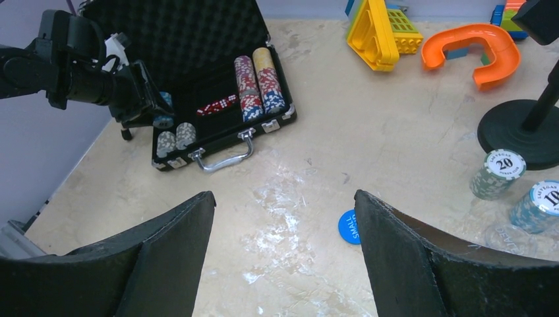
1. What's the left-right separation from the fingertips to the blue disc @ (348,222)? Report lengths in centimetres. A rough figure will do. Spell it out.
right: nine centimetres
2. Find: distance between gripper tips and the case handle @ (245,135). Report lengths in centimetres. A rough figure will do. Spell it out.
thirty-eight centimetres
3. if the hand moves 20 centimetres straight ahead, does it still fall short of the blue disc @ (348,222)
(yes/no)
no
